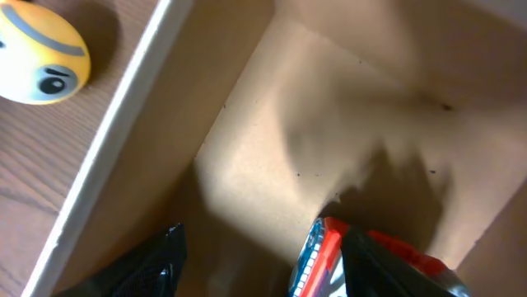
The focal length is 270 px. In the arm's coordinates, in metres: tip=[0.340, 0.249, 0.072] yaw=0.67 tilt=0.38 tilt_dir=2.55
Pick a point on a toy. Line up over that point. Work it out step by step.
Toy: at (44, 56)
Where the gripper would land: (276, 193)
Error right in the image: about -0.126 m
Error up in the image: about 0.081 m
Image right, in the arm's axes = (cos(yaw), sin(yaw)) = (cos(0.67), sin(0.67)) = (0.784, 0.621)
Image up, in the arm's axes = (-sin(yaw), cos(yaw)) = (-0.621, 0.784)
Move = error right * image right + error up * image up = -0.126 * (0.784, 0.621) + 0.081 * (-0.621, 0.784) = (-0.149, -0.015) m
New position = tip + move = (0.340, 0.249) + (-0.149, -0.015) = (0.191, 0.234) m
Distance to move = sqrt((-0.149)^2 + (-0.015)^2) = 0.150 m
Lined up already (within 0.02 m)? 0.150 >= 0.02, so no
